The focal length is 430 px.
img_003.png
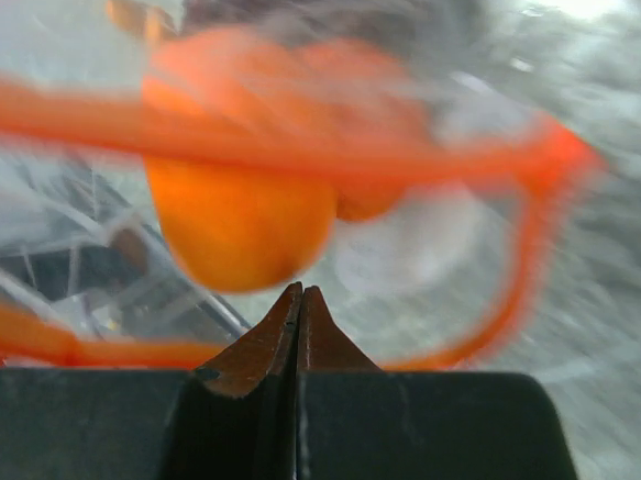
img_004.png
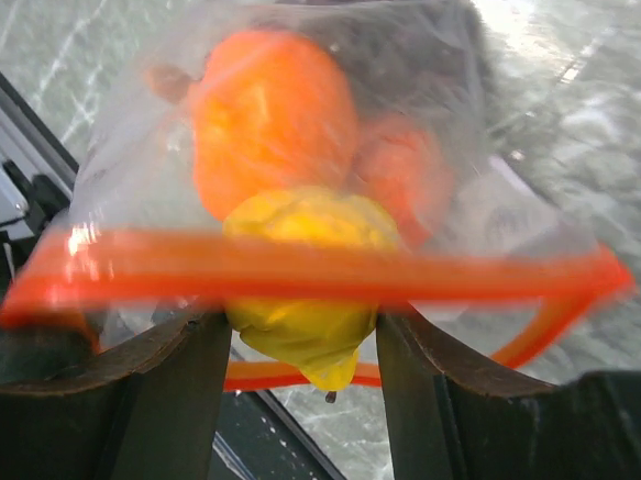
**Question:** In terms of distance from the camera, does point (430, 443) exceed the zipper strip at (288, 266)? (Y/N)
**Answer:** N

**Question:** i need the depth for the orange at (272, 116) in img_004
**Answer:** ~15.7cm

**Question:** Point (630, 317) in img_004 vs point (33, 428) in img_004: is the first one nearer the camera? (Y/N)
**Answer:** N

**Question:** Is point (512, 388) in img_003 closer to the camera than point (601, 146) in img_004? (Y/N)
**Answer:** Y

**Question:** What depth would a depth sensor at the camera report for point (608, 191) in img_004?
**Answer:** ~20.9cm

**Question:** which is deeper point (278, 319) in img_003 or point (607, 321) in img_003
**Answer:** Point (607, 321) in img_003

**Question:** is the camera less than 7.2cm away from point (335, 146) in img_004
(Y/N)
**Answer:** N

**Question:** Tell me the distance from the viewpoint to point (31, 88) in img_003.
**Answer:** ~45.2cm

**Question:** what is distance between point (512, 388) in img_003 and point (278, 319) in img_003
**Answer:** ~8.0cm

